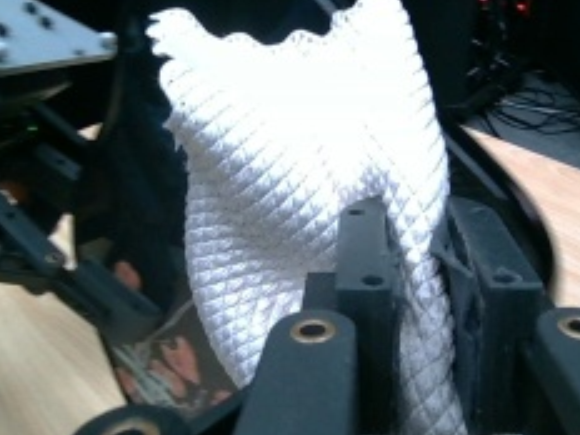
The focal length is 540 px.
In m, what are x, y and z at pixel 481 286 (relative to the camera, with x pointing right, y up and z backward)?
(0.027, -0.010, -0.075)

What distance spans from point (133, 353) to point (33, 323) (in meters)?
0.171

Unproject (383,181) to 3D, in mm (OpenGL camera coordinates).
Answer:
(18, 7, -100)

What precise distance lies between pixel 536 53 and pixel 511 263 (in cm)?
211.2

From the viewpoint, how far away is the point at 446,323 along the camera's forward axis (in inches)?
3.46

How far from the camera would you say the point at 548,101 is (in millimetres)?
1879

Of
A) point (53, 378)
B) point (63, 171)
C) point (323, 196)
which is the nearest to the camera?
point (323, 196)

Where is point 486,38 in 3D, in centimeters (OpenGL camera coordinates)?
(68.7, 62.6, -180.5)

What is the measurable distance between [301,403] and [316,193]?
60 millimetres

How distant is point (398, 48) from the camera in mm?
110

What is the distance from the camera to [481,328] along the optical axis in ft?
0.245

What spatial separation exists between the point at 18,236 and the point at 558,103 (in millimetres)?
2012

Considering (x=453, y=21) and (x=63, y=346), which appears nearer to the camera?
(x=63, y=346)

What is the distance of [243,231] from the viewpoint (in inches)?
4.94

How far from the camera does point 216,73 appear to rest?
123mm

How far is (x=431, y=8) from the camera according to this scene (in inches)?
60.16

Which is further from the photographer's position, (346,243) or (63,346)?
(63,346)

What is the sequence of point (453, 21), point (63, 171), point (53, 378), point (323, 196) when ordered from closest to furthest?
point (323, 196) < point (63, 171) < point (53, 378) < point (453, 21)

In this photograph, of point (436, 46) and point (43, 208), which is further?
point (436, 46)

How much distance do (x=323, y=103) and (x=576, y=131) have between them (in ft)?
6.259

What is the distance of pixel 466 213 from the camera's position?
9.2 cm

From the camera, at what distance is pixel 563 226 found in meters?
0.420

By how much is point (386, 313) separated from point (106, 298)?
169 millimetres
